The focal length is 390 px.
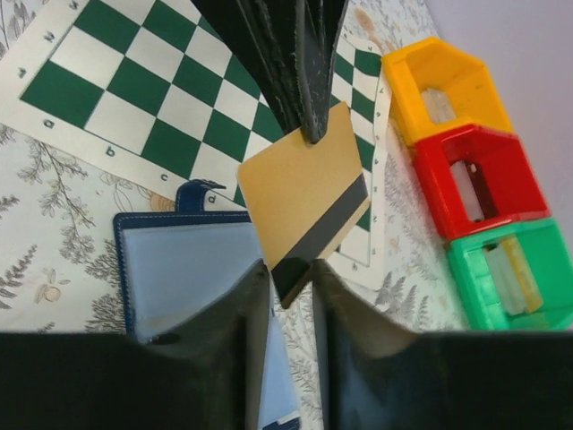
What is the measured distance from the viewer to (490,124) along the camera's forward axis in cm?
54.1

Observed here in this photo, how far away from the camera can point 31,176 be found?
22.1cm

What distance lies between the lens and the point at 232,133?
32.0 centimetres

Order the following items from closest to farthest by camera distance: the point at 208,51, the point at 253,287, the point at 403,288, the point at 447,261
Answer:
1. the point at 253,287
2. the point at 208,51
3. the point at 403,288
4. the point at 447,261

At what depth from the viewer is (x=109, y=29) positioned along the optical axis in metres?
0.286

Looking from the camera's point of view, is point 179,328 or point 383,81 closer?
point 179,328

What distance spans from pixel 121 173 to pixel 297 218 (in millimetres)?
157

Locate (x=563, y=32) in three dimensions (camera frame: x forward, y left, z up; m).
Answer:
(0.569, -0.414, 0.272)

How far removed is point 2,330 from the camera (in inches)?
7.44

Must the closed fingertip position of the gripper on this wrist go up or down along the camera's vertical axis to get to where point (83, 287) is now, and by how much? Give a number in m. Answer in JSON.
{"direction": "down", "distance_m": 0.020}

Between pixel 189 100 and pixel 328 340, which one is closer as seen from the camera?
pixel 328 340

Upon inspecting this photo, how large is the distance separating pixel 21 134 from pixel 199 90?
13.4 centimetres

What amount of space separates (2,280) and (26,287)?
0.036 ft

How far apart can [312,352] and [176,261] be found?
0.127 metres

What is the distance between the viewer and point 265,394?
0.807 ft

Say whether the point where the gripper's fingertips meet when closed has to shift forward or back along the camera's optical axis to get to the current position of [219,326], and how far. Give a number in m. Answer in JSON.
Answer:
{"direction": "back", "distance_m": 0.066}

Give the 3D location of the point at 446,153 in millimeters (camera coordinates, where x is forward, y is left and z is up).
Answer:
(484, -201, 77)

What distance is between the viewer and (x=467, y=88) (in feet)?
1.834

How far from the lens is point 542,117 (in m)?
0.597

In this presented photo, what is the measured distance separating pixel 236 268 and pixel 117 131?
0.122 meters

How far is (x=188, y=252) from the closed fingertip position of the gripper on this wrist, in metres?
0.120

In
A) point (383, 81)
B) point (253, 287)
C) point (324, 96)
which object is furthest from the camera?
point (383, 81)

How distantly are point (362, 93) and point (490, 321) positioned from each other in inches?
11.52

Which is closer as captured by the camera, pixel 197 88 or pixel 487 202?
pixel 197 88

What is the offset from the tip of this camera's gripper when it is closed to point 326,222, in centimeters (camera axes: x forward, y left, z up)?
(1.1, -1.5, 1.7)

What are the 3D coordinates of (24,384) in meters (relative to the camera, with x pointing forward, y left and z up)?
(0.031, 0.021, -0.014)

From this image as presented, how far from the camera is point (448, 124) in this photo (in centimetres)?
44.5
